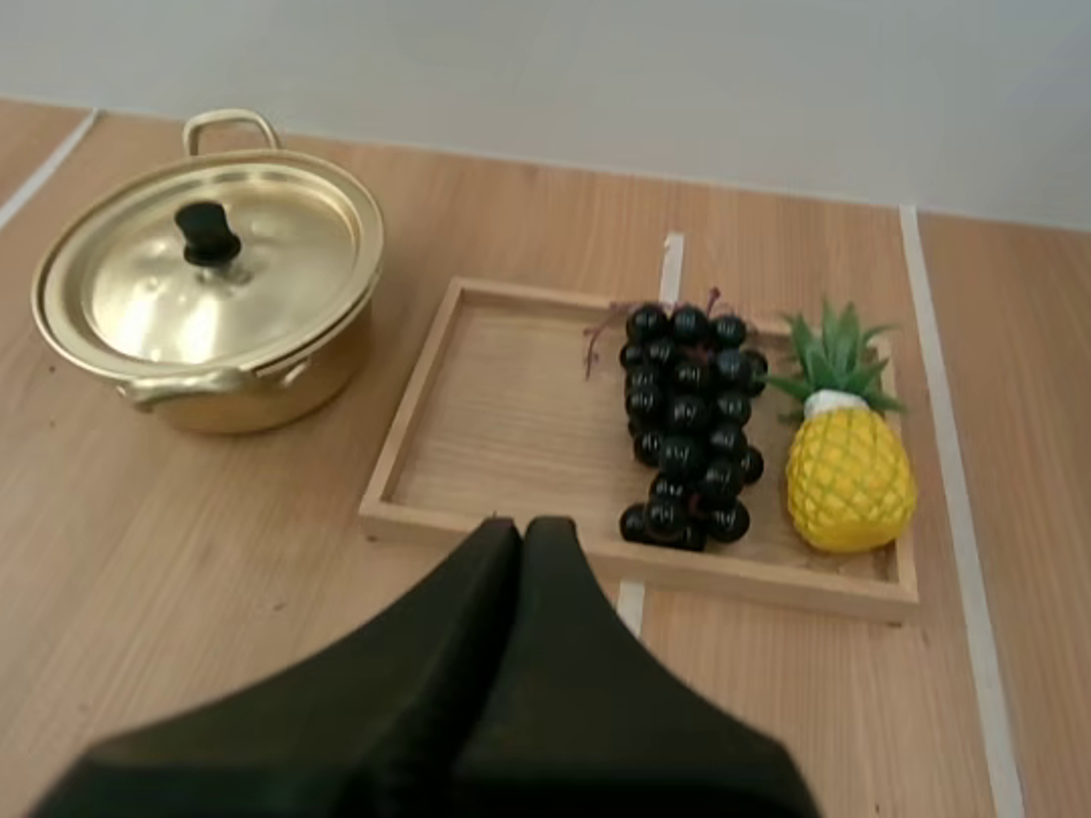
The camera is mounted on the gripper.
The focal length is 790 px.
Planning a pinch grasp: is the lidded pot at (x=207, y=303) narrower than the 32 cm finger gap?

yes

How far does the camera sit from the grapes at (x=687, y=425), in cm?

approx. 37.0 cm

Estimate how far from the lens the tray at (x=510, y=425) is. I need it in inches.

approx. 16.5 in

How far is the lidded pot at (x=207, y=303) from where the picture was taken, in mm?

approx. 378 mm

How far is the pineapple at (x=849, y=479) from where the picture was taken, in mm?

approx. 344 mm

